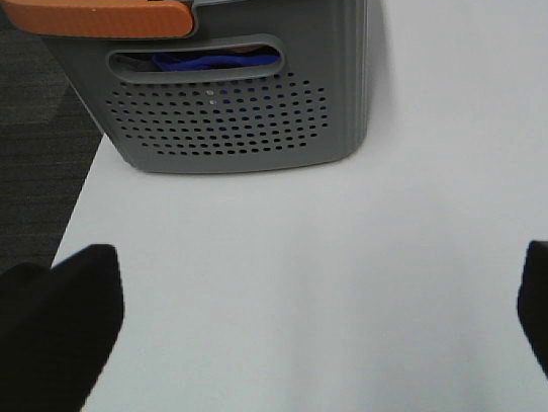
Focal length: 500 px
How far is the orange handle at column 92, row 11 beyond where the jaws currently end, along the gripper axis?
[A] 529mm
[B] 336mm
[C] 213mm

C

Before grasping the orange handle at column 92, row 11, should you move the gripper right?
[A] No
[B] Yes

A

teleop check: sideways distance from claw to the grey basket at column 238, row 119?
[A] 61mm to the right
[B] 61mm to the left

B

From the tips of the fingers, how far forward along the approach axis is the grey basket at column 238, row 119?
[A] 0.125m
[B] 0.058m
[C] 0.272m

C

